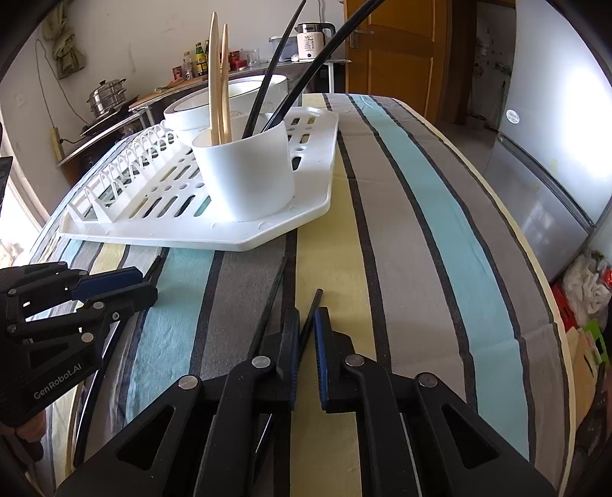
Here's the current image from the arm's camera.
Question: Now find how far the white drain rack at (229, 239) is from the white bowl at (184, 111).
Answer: Measured in 3D, the distance from the white bowl at (184, 111) to the white drain rack at (229, 239) is 0.152 metres.

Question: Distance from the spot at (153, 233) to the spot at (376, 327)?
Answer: A string stretched from the spot at (376, 327) to the spot at (153, 233) would measure 0.181 metres.

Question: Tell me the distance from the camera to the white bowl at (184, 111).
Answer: In this image, the depth of the white bowl at (184, 111) is roughly 0.178 metres.

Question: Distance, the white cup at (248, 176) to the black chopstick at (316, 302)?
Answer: The real-world distance between the white cup at (248, 176) and the black chopstick at (316, 302) is approximately 0.087 metres.

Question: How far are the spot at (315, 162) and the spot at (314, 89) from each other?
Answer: Measured point to point, the spot at (315, 162) and the spot at (314, 89) are 1.531 metres apart.

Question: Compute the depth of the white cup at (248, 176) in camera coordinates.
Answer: From the viewpoint of this photo, the white cup at (248, 176) is 0.138 metres away.

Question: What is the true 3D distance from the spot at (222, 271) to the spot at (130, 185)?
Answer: The spot at (130, 185) lies at a distance from the spot at (222, 271) of about 0.182 metres.

